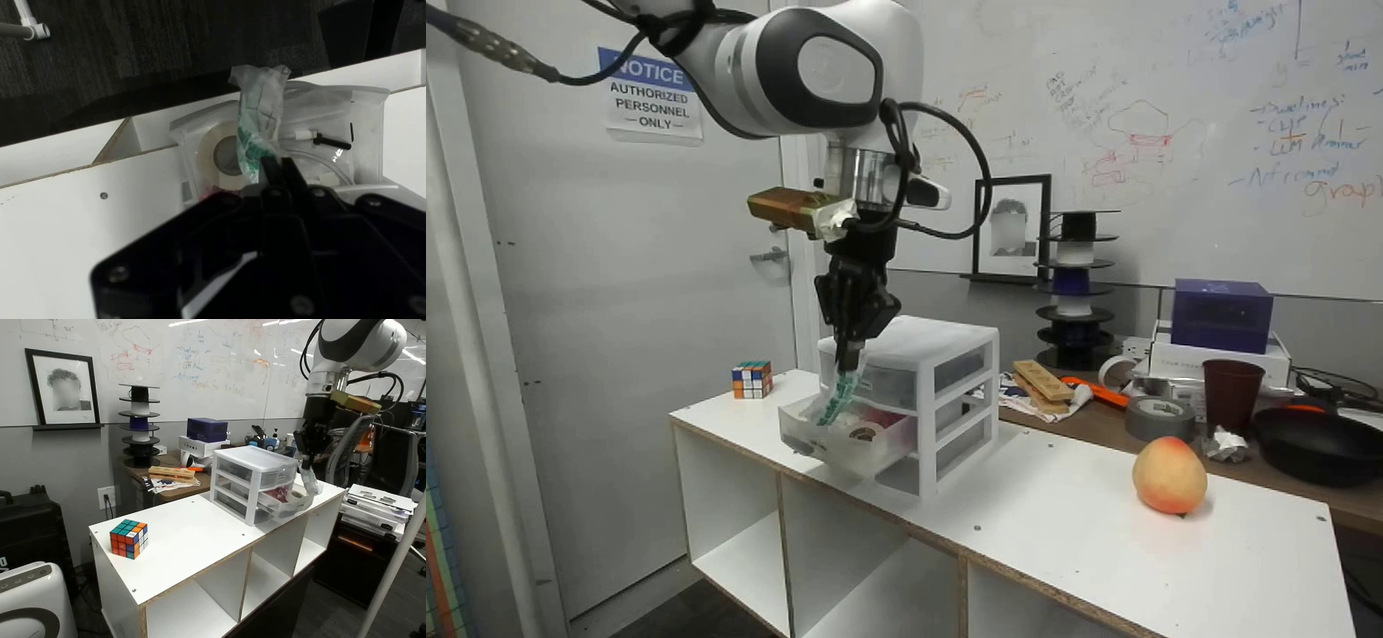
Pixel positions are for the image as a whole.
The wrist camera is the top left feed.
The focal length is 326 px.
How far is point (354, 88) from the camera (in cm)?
24.3
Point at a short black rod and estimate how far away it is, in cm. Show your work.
Location: (334, 142)
Edges: (313, 138), (351, 144)
Apparent span = √((351 − 313)² + (144 − 138)²) = 38 px
Real span ≈ 3.3 cm
Distance = focal length × real span ÷ apparent span = 326 × 3.3 ÷ 38 = 28.3 cm
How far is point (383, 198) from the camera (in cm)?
11.9
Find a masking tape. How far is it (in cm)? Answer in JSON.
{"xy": [208, 155], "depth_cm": 25.2}
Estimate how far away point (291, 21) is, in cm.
107.3
